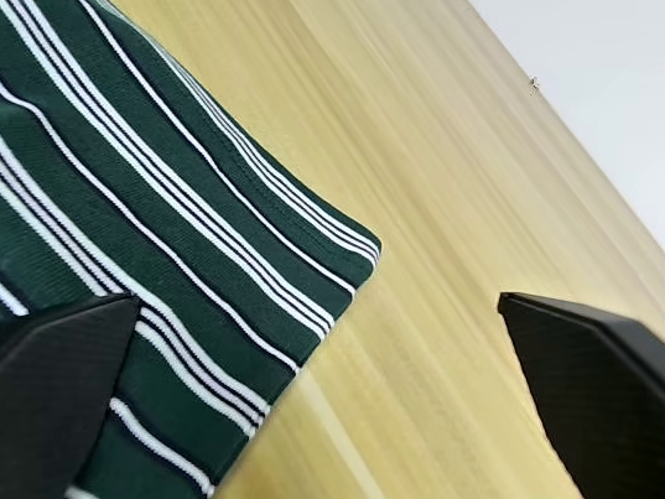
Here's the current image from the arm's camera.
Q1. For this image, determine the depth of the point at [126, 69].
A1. 12.9 centimeters

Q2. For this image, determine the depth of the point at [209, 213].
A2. 12.4 centimeters

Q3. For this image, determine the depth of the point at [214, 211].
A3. 12.6 centimeters

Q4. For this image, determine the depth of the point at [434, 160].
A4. 26.0 centimeters

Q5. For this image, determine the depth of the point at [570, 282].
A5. 29.1 centimeters

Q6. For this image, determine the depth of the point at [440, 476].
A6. 12.7 centimeters

